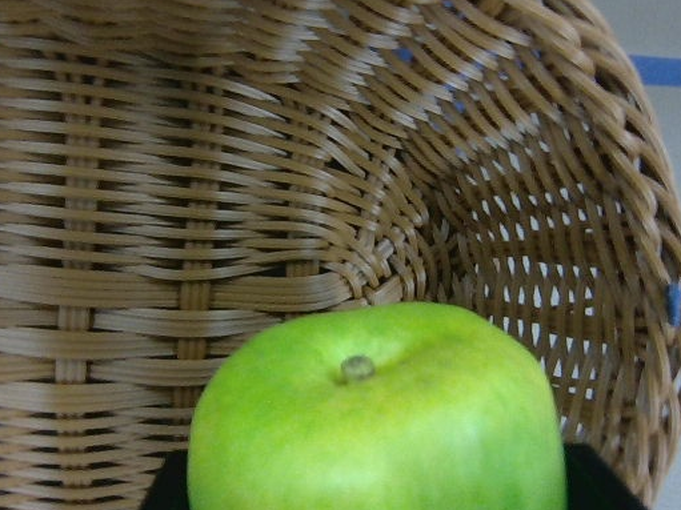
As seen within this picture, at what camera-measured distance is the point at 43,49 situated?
0.523ft

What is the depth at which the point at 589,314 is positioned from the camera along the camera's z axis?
179 millimetres

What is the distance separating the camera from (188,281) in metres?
0.179

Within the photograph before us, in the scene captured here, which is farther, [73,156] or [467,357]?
[73,156]

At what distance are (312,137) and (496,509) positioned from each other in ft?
0.368

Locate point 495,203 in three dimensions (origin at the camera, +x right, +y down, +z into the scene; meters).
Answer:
(0.046, -0.016, 0.187)

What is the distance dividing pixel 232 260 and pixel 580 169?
10.0 centimetres

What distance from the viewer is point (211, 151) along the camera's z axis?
0.576ft

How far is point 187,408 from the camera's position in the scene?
0.615 ft

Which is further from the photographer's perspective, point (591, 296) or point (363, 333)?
point (591, 296)

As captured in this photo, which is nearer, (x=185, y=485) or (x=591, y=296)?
(x=185, y=485)

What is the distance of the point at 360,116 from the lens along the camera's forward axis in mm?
185

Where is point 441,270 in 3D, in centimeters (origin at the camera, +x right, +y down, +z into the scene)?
(3.3, 0.5, 20.5)

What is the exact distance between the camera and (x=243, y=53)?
17.0 centimetres

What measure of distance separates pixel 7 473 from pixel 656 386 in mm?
183

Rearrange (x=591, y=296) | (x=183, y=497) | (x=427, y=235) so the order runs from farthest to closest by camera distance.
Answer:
1. (x=427, y=235)
2. (x=591, y=296)
3. (x=183, y=497)

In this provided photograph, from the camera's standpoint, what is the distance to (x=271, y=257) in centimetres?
18.5

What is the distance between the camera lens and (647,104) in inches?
5.83

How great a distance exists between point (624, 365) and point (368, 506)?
95mm

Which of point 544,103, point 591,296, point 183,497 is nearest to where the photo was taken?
point 183,497

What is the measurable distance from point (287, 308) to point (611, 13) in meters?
0.154

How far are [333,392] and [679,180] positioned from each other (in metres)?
0.189

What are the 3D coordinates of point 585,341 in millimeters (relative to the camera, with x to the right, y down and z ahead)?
(70, 25, 180)
